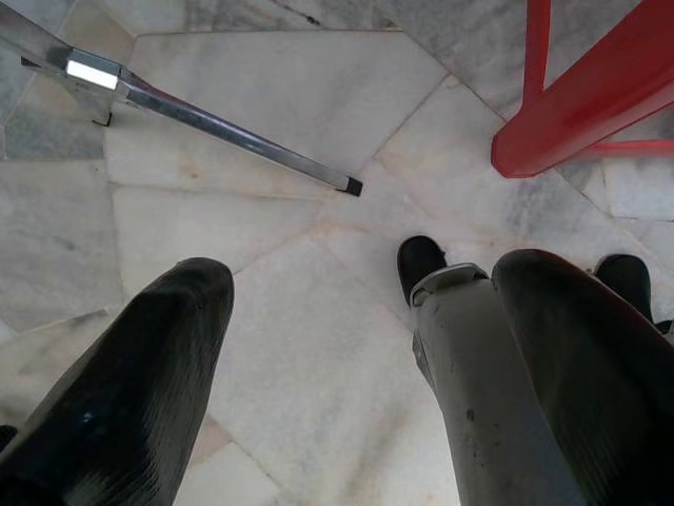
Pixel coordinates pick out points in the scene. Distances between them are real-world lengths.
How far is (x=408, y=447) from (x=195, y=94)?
623 millimetres

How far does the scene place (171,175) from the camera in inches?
25.63

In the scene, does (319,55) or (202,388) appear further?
(319,55)

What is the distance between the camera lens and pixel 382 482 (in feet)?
2.135

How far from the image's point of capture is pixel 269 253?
0.648 m

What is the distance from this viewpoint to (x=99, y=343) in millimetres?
65

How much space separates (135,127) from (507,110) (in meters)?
0.557

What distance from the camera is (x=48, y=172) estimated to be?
0.669 m

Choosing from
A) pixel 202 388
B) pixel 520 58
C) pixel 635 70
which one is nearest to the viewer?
pixel 202 388

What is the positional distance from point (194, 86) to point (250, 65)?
91 mm

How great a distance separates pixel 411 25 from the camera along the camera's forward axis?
619mm

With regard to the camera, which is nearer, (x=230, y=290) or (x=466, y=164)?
(x=230, y=290)

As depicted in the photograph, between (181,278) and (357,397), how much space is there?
0.608 m

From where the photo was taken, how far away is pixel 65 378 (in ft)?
0.201

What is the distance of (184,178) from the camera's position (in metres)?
0.650

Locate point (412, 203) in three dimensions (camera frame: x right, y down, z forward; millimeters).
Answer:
(104, -71, 631)

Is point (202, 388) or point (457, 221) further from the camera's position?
point (457, 221)

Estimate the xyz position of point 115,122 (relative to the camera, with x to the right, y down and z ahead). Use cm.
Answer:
(-34.9, -19.9, 65.5)

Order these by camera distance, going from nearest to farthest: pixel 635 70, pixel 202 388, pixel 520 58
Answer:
pixel 202 388 < pixel 635 70 < pixel 520 58

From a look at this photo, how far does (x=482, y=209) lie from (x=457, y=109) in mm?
150

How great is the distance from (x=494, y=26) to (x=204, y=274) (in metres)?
0.664

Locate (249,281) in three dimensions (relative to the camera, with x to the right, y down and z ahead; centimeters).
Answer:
(-14.1, 4.6, 65.2)

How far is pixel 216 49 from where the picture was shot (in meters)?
0.640
